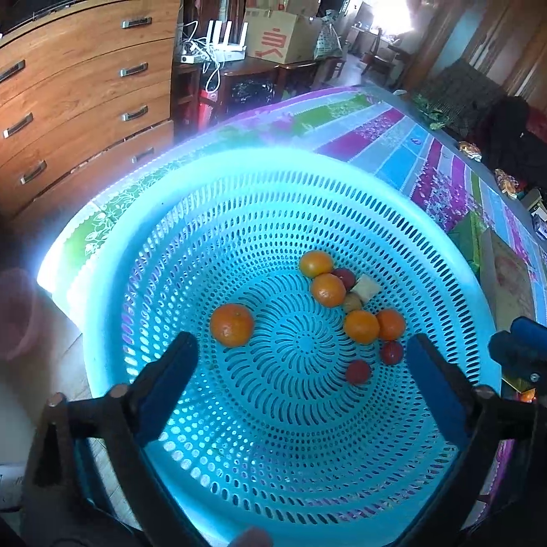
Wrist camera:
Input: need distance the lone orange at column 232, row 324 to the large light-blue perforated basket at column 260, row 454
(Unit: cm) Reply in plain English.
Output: Best guess: 11.9 cm.
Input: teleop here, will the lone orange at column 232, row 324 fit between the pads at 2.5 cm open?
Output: No
